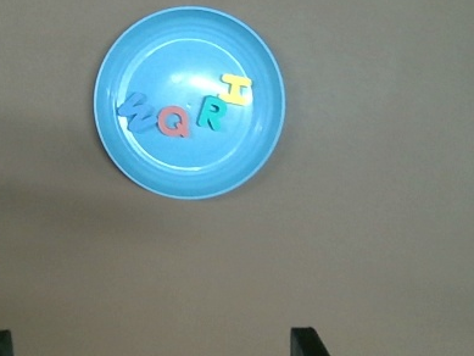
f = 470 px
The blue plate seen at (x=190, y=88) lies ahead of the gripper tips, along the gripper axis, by 35.5 cm.
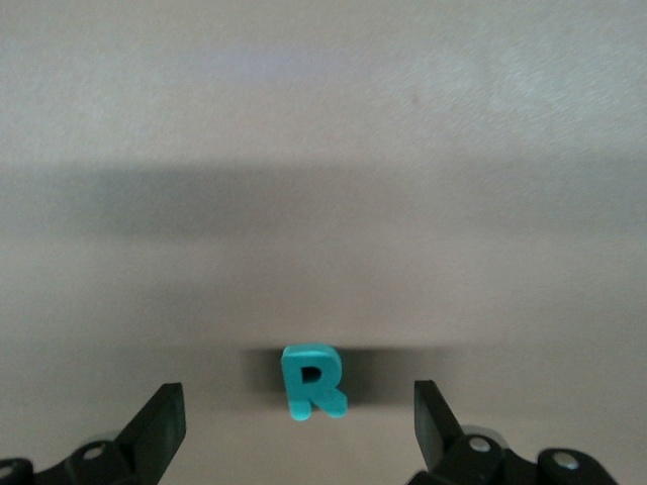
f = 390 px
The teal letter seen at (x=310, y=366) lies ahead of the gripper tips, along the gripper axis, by 0.9 cm.
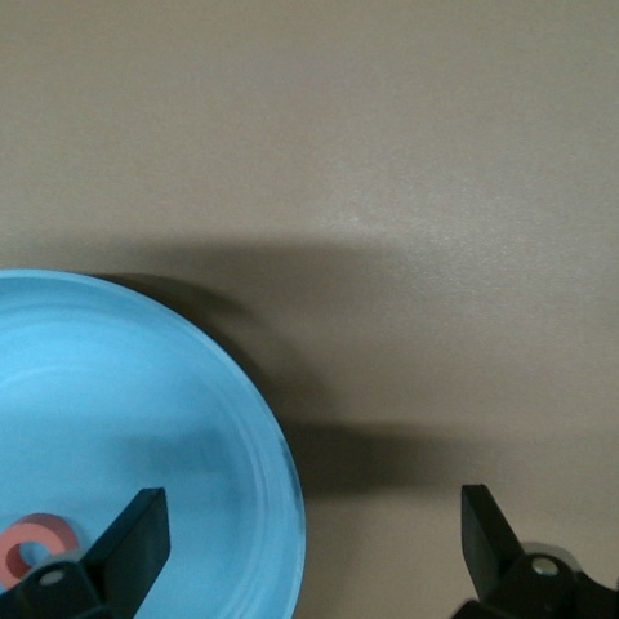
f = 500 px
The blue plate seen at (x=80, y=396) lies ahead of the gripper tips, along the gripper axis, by 4.2 cm.
